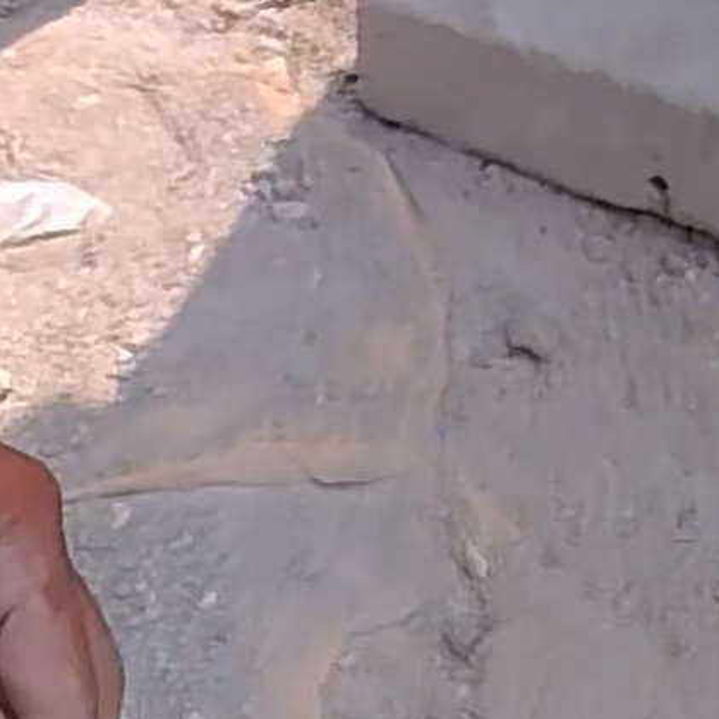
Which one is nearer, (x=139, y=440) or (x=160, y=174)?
(x=139, y=440)

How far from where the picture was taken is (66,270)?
54.3 centimetres

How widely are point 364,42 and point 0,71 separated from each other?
19.4cm

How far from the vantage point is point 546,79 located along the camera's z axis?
0.523 meters

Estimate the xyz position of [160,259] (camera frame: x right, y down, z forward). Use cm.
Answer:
(-8.6, -4.3, 54.5)

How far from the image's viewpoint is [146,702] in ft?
1.429

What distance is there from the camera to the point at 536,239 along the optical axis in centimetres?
55.5

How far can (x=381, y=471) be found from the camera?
481mm

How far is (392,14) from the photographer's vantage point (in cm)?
54.3

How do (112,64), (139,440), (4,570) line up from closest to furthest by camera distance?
1. (4,570)
2. (139,440)
3. (112,64)

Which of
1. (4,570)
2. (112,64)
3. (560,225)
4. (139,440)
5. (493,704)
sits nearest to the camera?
(4,570)

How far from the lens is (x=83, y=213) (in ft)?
1.824

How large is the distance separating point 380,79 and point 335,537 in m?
0.224

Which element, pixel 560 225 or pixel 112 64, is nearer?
pixel 560 225

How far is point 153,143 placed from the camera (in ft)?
1.927

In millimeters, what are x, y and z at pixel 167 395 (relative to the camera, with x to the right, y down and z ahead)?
(-76, 14, 499)

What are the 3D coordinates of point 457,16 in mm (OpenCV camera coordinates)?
(41, -145, 532)

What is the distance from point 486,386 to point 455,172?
0.396 feet

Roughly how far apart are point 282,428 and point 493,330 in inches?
3.83

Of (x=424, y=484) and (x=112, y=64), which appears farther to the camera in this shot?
(x=112, y=64)

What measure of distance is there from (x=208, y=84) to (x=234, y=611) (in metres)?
0.275

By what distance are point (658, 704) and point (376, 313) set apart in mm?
180

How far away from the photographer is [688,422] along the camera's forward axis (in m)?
0.496
